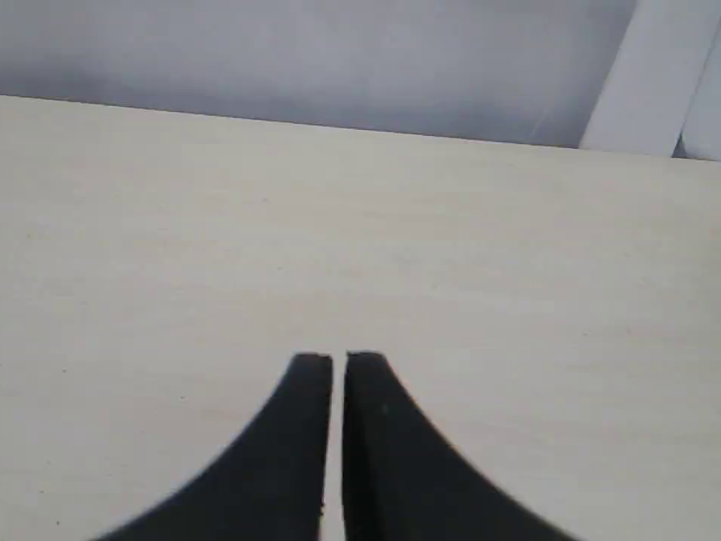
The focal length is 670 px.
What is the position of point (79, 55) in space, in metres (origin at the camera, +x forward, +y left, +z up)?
(0.667, 0.285, 0.218)

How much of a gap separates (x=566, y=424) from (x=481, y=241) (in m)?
0.191

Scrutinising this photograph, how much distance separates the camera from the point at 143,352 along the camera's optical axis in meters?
0.377

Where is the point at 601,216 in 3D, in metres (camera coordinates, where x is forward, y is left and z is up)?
(0.603, -0.211, 0.047)

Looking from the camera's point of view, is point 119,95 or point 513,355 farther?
point 119,95

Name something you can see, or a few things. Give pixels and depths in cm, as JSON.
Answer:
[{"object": "grey backdrop", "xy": [221, 52], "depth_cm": 67.4}]

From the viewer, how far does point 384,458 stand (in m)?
0.081

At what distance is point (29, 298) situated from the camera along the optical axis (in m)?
0.401

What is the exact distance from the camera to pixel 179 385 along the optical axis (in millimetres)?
359

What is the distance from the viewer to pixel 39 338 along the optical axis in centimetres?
37.4

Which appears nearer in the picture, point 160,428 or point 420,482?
point 420,482

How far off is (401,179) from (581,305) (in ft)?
0.674

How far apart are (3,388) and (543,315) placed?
331mm

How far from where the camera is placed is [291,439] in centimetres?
8.4

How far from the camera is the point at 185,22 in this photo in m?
0.654

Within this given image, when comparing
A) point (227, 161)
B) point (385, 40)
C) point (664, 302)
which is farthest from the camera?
point (385, 40)

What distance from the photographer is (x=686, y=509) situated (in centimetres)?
34.0

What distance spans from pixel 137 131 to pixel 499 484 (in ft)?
1.519
